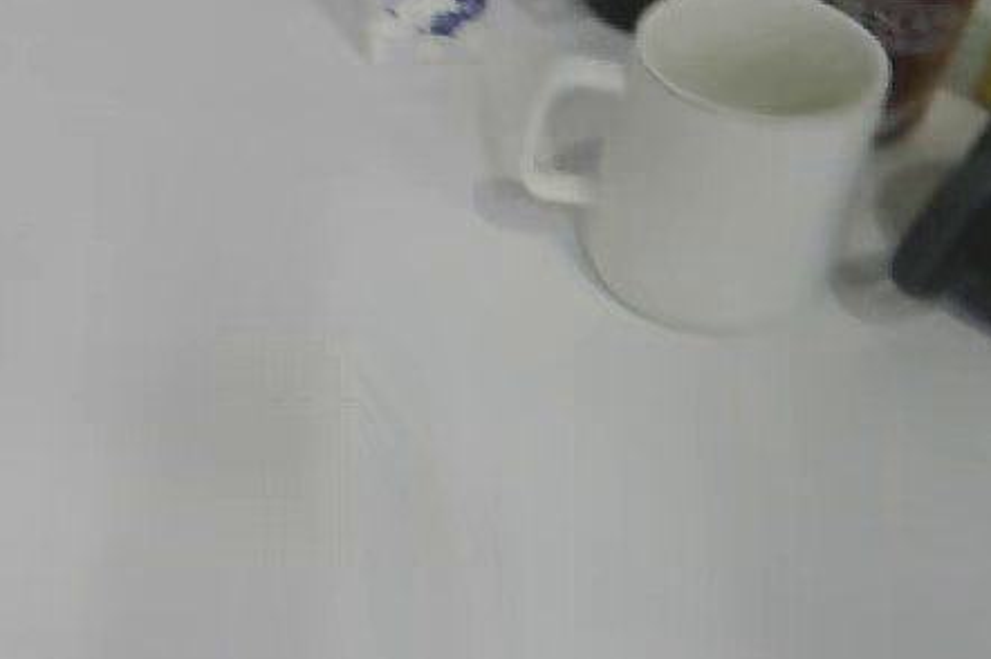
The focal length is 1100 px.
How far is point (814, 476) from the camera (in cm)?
36.2
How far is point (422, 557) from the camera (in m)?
0.343
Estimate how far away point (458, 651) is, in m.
0.322
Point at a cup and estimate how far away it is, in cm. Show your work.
Pixel: (714, 196)
Edges: (538, 96), (850, 197)
Size in the image = √((850 - 538)² + (197 - 96)²) = 328 px
Real size ≈ 11.0 cm
Depth = focal length · real size / size in the image = 1100 · 11.0 / 328 = 36.9 cm
